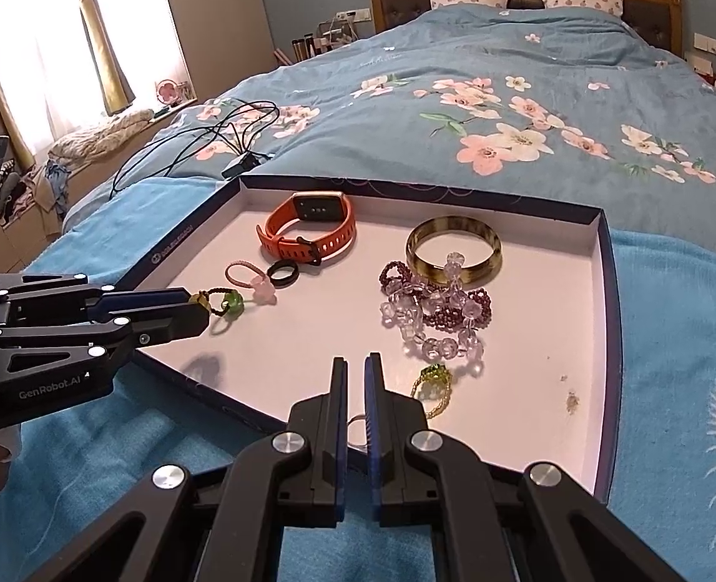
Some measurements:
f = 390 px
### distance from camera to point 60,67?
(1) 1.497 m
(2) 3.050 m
(1) 1.497 m

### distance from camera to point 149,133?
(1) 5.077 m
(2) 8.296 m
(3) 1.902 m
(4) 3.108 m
(3) 1.902 m

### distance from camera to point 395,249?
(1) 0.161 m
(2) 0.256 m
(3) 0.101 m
(2) 0.256 m

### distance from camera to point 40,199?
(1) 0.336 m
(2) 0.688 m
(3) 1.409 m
(3) 1.409 m

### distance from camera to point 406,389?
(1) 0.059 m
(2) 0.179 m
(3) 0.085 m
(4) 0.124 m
(2) 0.179 m

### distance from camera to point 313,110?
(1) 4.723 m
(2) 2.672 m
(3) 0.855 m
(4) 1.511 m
(3) 0.855 m

